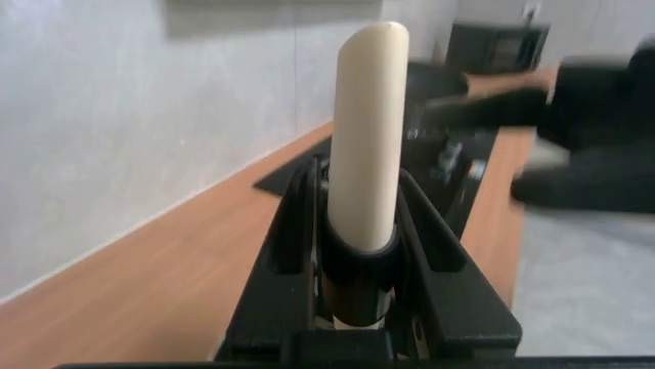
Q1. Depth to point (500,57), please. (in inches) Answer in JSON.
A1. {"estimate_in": 61.6}

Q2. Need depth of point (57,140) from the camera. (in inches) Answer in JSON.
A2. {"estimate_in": 16.5}

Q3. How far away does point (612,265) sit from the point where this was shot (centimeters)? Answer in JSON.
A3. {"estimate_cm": 163.2}

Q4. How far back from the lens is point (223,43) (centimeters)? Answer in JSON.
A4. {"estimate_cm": 60.2}

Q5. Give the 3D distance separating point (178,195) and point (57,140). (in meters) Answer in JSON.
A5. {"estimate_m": 0.222}

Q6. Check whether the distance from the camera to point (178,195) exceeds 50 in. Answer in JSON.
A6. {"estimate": false}

